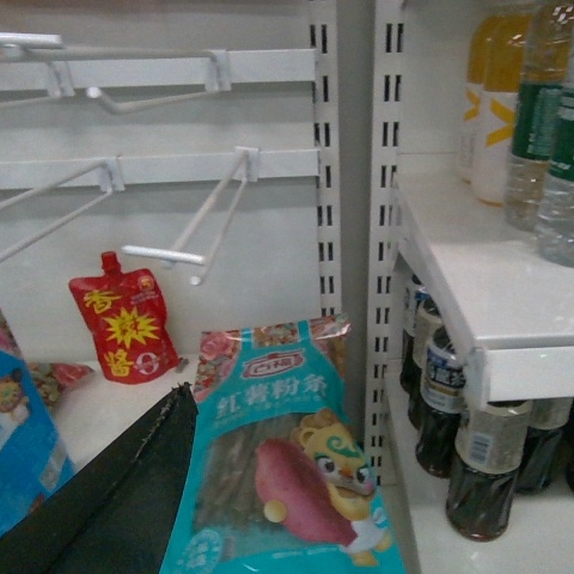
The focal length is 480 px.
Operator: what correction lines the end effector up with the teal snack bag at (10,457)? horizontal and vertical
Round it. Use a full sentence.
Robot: You point straight at the teal snack bag at (10,457) after moving 28 centimeters to the left and 24 centimeters down.
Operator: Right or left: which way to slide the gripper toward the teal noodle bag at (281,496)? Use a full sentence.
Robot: From the hand's current position, the teal noodle bag at (281,496) is to the left.
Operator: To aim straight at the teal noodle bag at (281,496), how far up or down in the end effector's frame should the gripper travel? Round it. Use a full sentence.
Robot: According to the wrist camera, the teal noodle bag at (281,496) sits relative to the claw's center line at 28 centimeters down.
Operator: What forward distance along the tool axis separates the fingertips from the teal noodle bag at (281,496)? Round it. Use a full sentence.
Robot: Projected onto the approach axis, the distance from the fingertips to the teal noodle bag at (281,496) comes to 19 centimeters.
